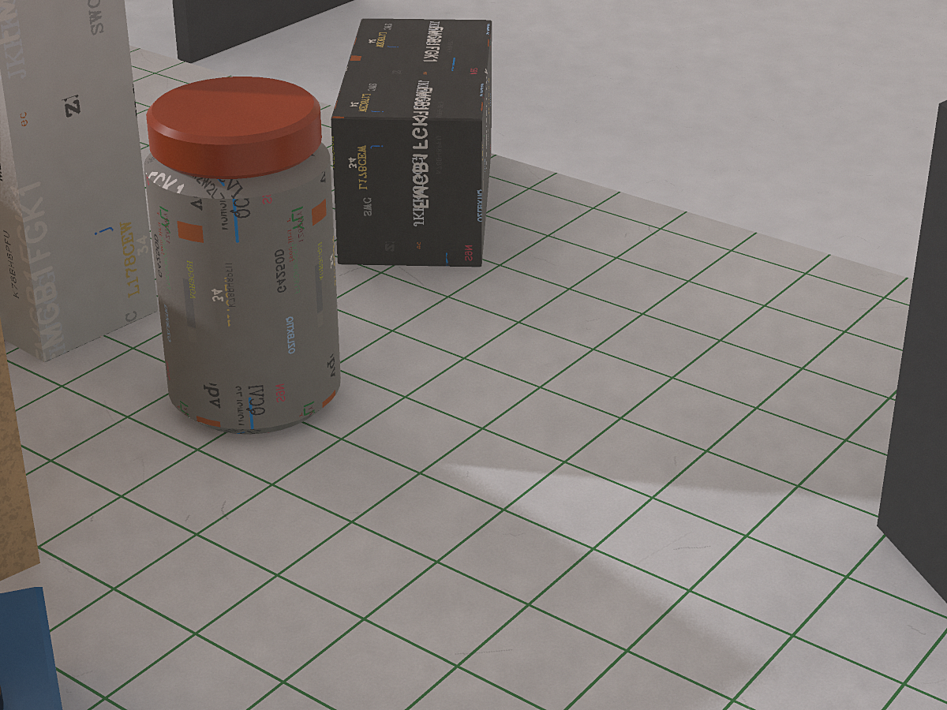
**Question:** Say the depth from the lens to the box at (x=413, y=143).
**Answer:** Estimated at 68.4 cm.

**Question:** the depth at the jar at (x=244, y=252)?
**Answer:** Approximately 55.6 cm.

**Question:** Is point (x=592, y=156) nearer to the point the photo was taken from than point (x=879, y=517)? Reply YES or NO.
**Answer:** NO.

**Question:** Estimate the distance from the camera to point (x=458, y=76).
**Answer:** 72.0 cm, roughly.

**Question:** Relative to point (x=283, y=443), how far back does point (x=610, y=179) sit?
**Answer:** About 209.7 cm further away.

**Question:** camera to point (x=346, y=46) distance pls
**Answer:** Point (x=346, y=46) sits about 323.1 cm away.

